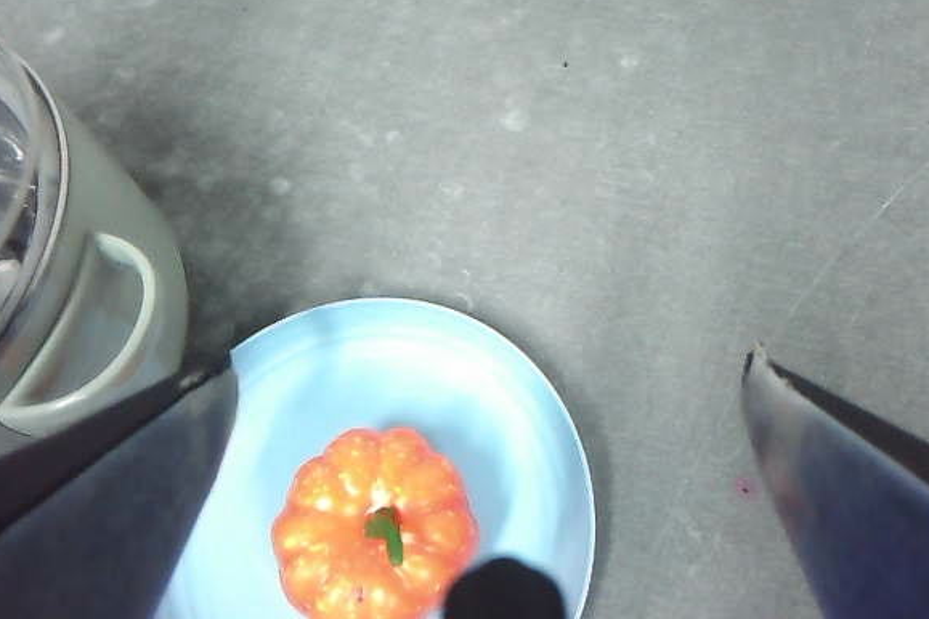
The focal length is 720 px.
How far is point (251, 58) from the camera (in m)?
0.471
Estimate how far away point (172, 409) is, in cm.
10.4
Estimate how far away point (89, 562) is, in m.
0.087
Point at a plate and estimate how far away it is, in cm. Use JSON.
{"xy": [377, 363], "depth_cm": 35.9}
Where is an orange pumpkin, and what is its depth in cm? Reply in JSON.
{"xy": [374, 531], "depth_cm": 26.6}
